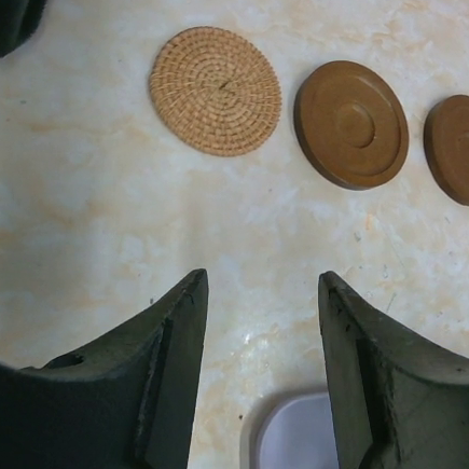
how far is the dark wooden coaster near (x=349, y=122) off the gripper centerline, left or right?
right: 7.0 centimeters
Quick sanity check: is the woven coaster near (x=216, y=95) closer than 40 centimeters to the end effector tips?
yes
Along the line the hand is pointing, how far ahead of the fingertips does the dark wooden coaster near (x=349, y=122) lie?
approximately 21.0 centimeters
